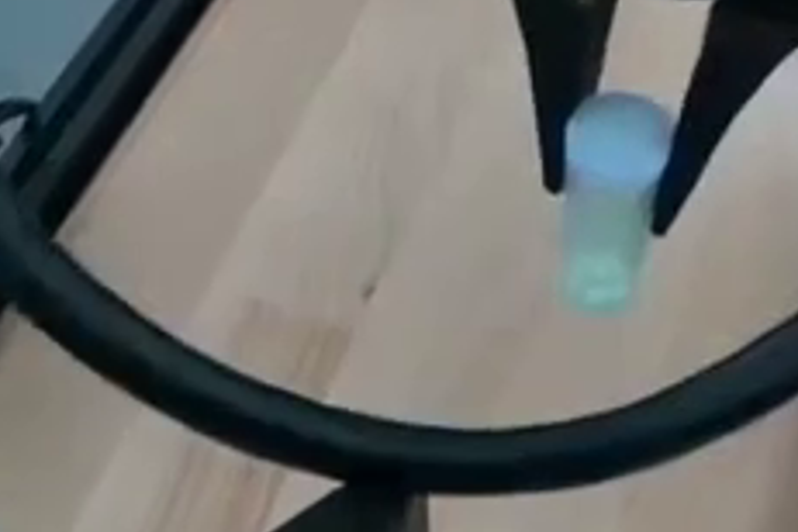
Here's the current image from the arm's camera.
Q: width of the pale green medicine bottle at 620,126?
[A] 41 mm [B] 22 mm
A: [B]
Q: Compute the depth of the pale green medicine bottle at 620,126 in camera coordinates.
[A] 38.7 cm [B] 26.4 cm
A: [B]
